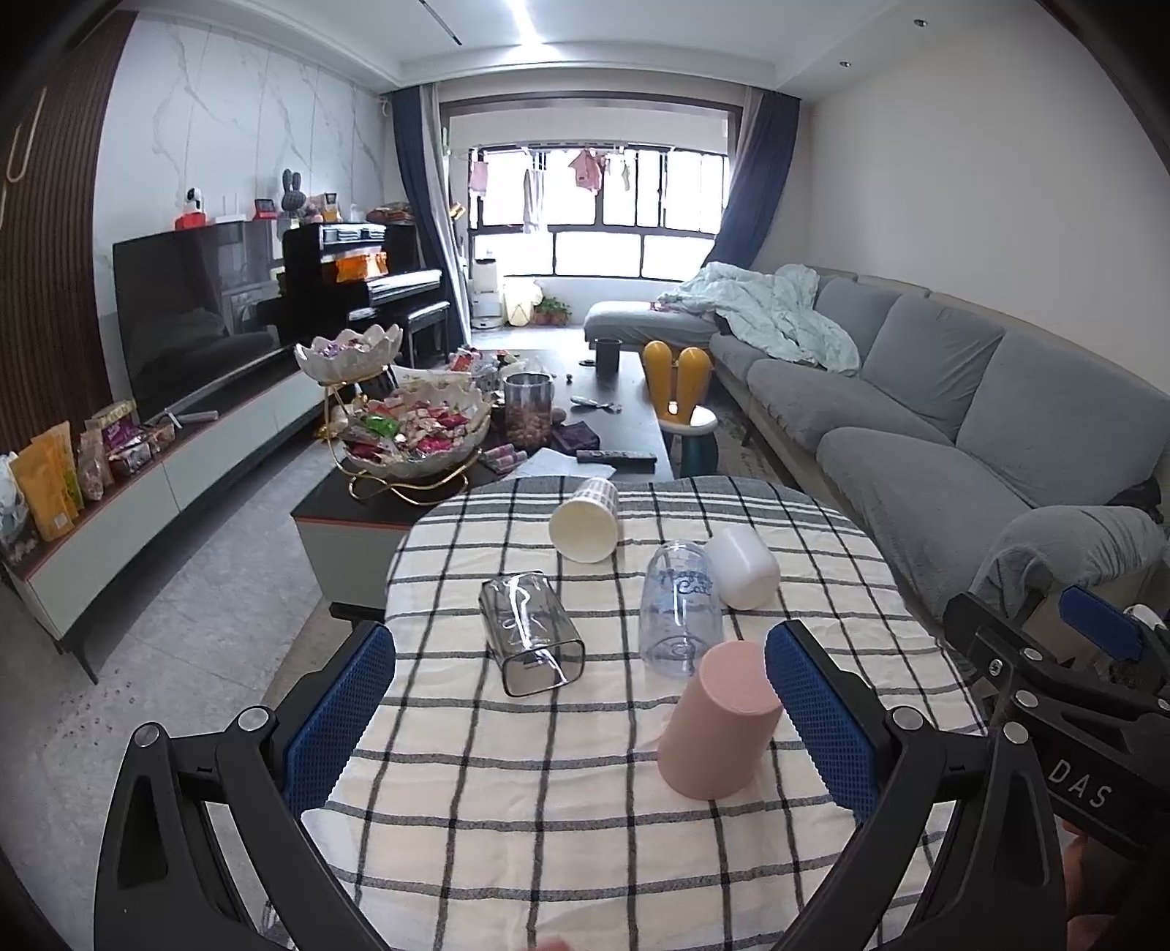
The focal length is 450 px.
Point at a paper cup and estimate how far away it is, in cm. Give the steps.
Position in the image: (586, 520)
Edge pixels: (549, 520), (618, 520)
Apparent size = 618 - 549 = 69 px
Real size ≈ 7.3 cm
Distance from the camera = focal length × real size / apparent size = 450 × 7.3 / 69 = 47.6 cm
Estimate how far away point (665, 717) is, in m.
0.32
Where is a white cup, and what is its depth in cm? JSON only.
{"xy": [743, 568], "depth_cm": 41.0}
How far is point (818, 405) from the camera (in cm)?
128.0
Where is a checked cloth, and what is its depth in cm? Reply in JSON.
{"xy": [512, 805], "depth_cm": 25.7}
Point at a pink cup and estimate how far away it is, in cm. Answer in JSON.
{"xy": [721, 721], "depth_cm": 22.3}
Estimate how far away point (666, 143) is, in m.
3.16
